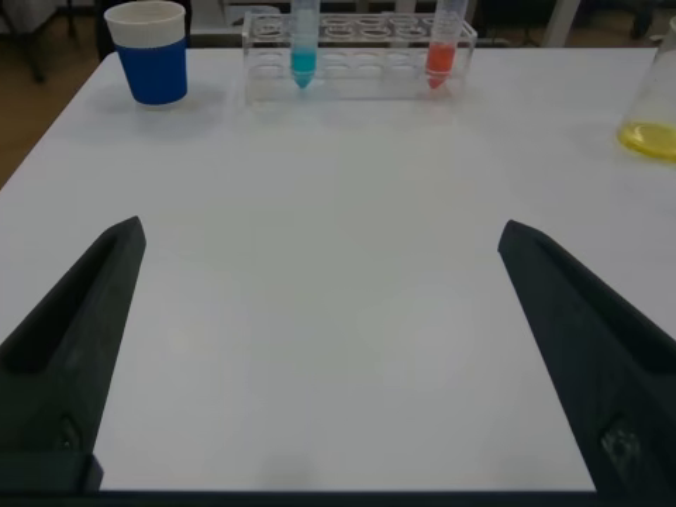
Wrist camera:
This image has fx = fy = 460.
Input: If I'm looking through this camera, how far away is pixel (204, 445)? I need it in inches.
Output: 8.8 inches
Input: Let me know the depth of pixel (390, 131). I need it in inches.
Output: 18.3 inches
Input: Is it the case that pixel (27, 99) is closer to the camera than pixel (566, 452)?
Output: nope
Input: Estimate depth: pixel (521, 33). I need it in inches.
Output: 116.3 inches
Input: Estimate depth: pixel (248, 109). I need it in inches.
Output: 18.9 inches
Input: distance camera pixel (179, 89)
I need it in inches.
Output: 18.4 inches
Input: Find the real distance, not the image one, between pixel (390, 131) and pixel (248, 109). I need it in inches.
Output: 6.0 inches
